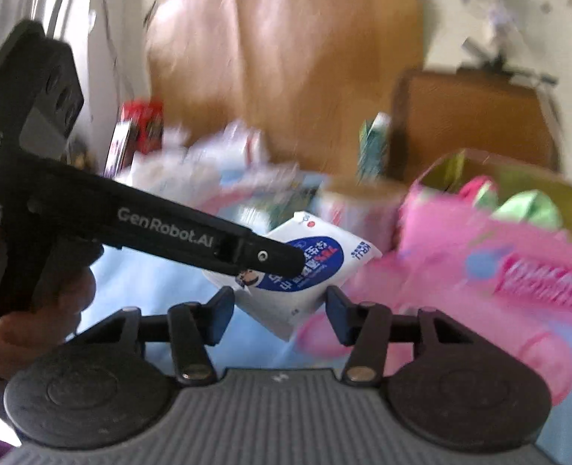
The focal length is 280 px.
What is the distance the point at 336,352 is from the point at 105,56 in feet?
3.379

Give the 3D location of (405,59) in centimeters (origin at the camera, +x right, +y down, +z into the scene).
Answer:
(23.0, -32.4, 42.0)

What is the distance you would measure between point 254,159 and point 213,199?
6.44 inches

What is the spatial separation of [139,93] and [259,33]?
1.585 ft

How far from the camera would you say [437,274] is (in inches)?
8.28

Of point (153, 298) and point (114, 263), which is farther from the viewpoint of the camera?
point (114, 263)

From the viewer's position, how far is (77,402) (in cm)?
3.7

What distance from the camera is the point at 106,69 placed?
2.189ft

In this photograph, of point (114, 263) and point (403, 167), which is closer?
point (114, 263)

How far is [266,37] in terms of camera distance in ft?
1.691

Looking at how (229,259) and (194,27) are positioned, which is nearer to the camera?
(229,259)

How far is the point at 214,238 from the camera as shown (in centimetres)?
9.8

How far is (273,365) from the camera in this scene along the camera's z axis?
153 millimetres

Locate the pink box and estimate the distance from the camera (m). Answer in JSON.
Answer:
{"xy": [490, 247], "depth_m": 0.170}

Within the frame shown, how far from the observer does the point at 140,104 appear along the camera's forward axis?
1.874 ft

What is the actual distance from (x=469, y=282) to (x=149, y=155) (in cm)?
69.7

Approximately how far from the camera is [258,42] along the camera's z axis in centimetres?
52.9

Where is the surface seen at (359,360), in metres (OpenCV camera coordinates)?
(0.018, 0.031, 0.062)
